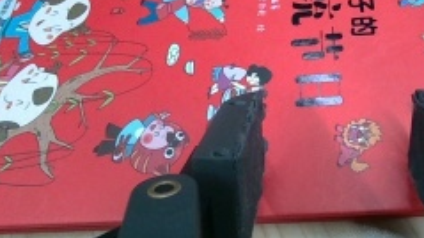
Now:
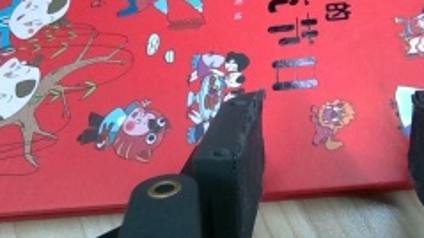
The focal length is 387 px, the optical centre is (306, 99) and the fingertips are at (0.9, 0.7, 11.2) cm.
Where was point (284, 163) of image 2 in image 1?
[306, 183]
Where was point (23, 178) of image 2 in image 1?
[38, 189]
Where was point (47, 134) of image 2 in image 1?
[63, 144]
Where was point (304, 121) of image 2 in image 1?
[328, 140]
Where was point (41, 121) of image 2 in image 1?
[57, 130]
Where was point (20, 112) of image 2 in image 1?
[36, 120]
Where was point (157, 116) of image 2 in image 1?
[175, 129]
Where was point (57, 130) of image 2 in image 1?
[73, 140]
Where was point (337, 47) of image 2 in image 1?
[363, 63]
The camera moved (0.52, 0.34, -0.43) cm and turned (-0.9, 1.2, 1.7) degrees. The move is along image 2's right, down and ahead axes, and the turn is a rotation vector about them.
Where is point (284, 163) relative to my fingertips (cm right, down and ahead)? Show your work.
In image 1: (306, 183)
Lens distortion: small
Corrected for the turn = (306, 183) rotated by (0.9, -1.2, -1.7) degrees = (300, 177)
Shift in x = 300 - 284 = 16 px
Pixels from centre = 300 - 306 = -6 px
Depth = (focal length * move right - pixels from centre * move ahead) / shift = (387 * 0.52 - (-6) * (-0.43)) / 16 = (201.24 - 2.58) / 16 = 198.66 / 16 = 12.4 cm
Right of the camera = (x - centre x) * depth / focal length = (284 - 306) * 12.4 / 387 = -0.7 cm
Down from the camera = (y - centre y) * depth / focal length = (163 - 99) * 12.4 / 387 = 2.1 cm
From the fingertips = (right, down, depth) - fingertips = (-0.7, 2.1, 12.4) - (0.9, 0.7, 11.2) = (-1.6, 1.4, 1.2) cm
Would the fingertips close on that exact spot? maybe
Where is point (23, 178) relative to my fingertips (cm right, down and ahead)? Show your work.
In image 1: (38, 189)
Lens distortion: small
Corrected for the turn = (38, 189) rotated by (0.9, -1.2, -1.7) degrees = (30, 192)
Shift in y = 192 - 178 = 14 px
Pixels from centre = 192 - 99 = 93 px
Depth = (focal length * move down - pixels from centre * move ahead) / shift = (387 * 0.34 - 93 * (-0.43)) / 14 = (131.58 - (-39.99)) / 14 = 171.57 / 14 = 12.3 cm
Right of the camera = (x - centre x) * depth / focal length = (23 - 306) * 12.3 / 387 = -9.0 cm
Down from the camera = (y - centre y) * depth / focal length = (178 - 99) * 12.3 / 387 = 2.5 cm
From the fingertips = (right, down, depth) - fingertips = (-9.0, 2.5, 12.3) - (0.9, 0.7, 11.2) = (-9.9, 1.8, 1.1) cm
Would the fingertips close on that exact spot? no
